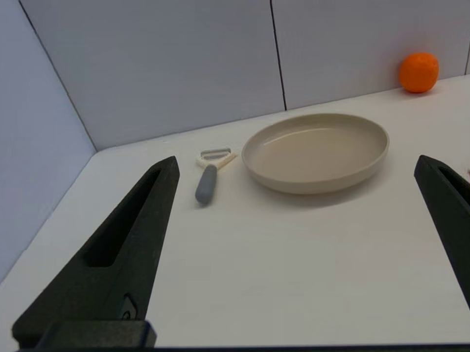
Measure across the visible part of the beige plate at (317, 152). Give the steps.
Physical span ~ 20.5 cm
Edges: (244, 162), (388, 145)
Span in the image = sqrt((388 - 244)**2 + (162 - 145)**2) = 145 px
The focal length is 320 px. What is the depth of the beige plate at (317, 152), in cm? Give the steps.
Distance = focal length * physical span / span in the image = 320 * 20.5 / 145 = 45.2 cm
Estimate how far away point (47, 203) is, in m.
0.472
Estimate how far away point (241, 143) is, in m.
0.572
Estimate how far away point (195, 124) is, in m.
0.656
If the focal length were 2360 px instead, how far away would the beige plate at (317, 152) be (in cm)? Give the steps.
Distance = focal length * physical span / span in the image = 2360 * 20.5 / 145 = 333.7 cm
